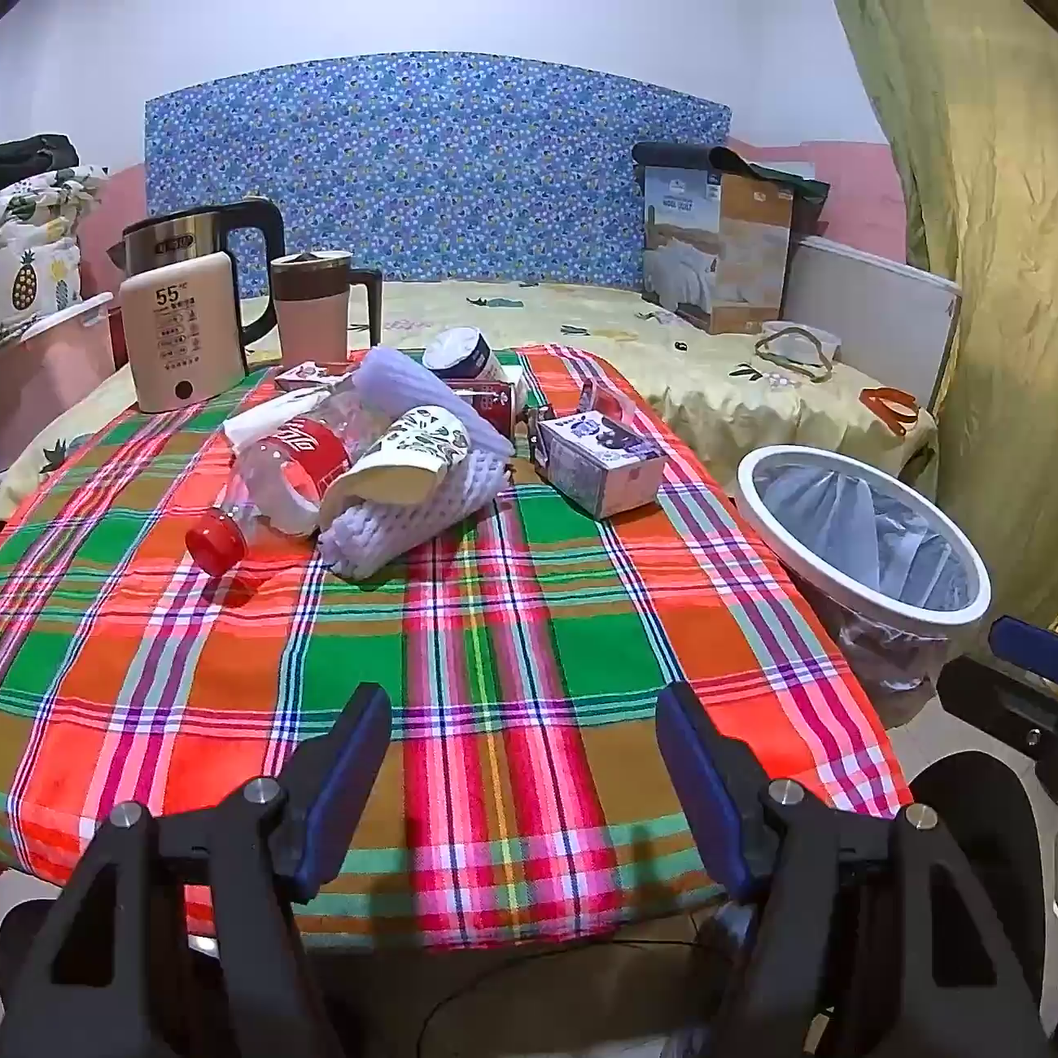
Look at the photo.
Input: A sideways reach starts at the patterned paper cup at (399, 465) and ends at the kettle. Which image direction is that, left or right?
Output: left
Input: To put a marker next to the patterned paper cup at (399, 465) on the side farthest from the kettle, should it go on the right or left of the patterned paper cup at (399, 465) in the photo?
Output: right
Input: In a per-half count of items, which half's total, right or left, does the pink jug not add to?
Output: right
Input: Turn the image upside down: which of the patterned paper cup at (399, 465) or the kettle would now appear lower?
Output: the kettle
Input: Which vertical line of a 3x3 composition grid lies farther from the pink jug: right or left?
Output: right
